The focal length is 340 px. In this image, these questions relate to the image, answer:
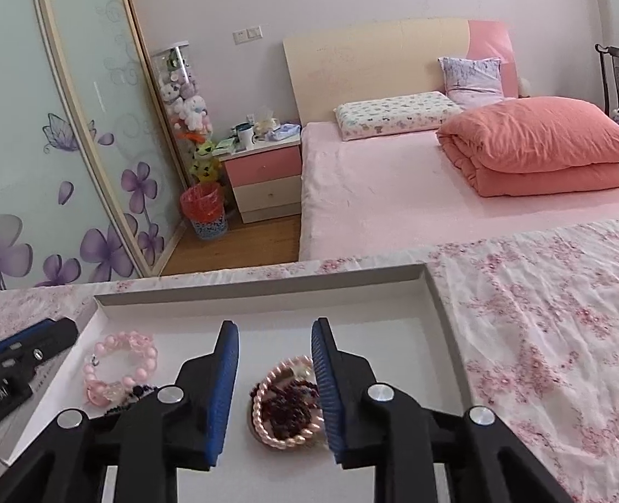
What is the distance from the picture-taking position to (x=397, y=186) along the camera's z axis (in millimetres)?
1122

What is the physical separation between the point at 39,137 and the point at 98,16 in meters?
0.88

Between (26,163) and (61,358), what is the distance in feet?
3.69

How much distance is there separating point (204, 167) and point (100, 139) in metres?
0.72

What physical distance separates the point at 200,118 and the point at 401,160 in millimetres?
1228

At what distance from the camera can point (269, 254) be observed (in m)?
1.72

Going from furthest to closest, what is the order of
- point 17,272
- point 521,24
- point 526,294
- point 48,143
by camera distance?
point 521,24 → point 48,143 → point 17,272 → point 526,294

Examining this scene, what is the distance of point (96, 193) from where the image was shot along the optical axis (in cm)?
131.0

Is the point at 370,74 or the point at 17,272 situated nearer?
the point at 17,272

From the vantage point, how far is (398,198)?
3.457 feet

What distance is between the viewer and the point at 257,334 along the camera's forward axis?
268 millimetres

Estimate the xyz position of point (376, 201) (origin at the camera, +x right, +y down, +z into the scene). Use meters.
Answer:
(0.215, -0.159, 1.067)

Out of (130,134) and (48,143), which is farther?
(130,134)

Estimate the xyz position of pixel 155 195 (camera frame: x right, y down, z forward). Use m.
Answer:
(-0.889, -0.324, 1.807)

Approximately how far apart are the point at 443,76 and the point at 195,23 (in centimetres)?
154.1

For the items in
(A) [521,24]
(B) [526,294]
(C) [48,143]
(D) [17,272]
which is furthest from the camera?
(A) [521,24]

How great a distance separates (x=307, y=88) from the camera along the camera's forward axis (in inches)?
72.02

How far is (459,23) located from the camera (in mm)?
1575

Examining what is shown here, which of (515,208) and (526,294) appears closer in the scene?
(526,294)

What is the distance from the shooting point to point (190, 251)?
189.0 centimetres

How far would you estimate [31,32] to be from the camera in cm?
81.1

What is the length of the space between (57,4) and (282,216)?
172.8cm

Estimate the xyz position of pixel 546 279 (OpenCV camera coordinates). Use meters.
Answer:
(0.218, 0.026, 0.254)
